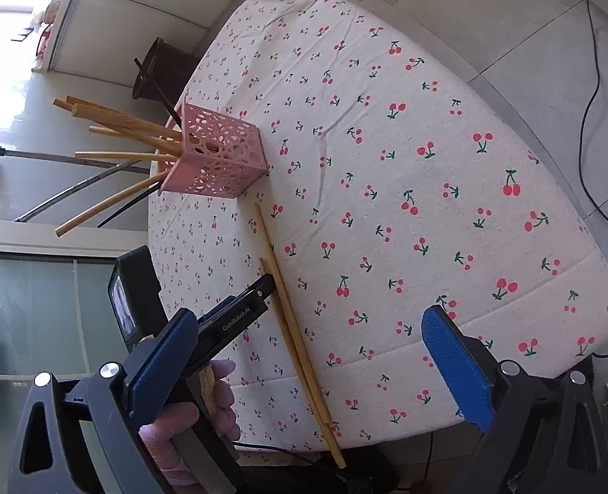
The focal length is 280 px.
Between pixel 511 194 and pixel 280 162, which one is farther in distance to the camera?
pixel 280 162

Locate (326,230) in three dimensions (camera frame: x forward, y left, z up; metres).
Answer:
(0.241, -0.020, 0.014)

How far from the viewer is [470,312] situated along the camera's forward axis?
0.517 feet

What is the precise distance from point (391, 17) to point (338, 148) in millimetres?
504

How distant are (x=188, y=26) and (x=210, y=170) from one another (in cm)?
107.1

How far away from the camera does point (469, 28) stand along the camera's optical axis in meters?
0.337

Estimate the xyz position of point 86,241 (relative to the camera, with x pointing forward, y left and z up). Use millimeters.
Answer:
(500, 501, 5)

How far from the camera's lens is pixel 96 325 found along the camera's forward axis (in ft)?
1.460

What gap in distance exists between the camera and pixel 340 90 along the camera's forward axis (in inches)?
9.07

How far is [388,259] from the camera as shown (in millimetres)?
201

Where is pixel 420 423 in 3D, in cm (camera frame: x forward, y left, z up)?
(17.3, -8.9, -13.9)

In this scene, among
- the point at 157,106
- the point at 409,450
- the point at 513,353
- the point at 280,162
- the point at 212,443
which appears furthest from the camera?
the point at 157,106

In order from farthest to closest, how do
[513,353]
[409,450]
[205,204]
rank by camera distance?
[409,450] > [205,204] > [513,353]

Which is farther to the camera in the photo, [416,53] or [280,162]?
[280,162]

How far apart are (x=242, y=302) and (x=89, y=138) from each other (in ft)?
3.197

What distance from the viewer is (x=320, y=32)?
0.815 ft

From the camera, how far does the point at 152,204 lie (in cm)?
57.5

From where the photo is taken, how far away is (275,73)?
296 mm

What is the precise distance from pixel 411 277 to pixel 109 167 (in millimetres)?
864

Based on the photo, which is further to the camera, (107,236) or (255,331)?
(107,236)

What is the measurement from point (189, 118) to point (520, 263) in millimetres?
296

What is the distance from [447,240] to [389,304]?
2.53 inches

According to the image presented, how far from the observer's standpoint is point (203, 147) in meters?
0.236
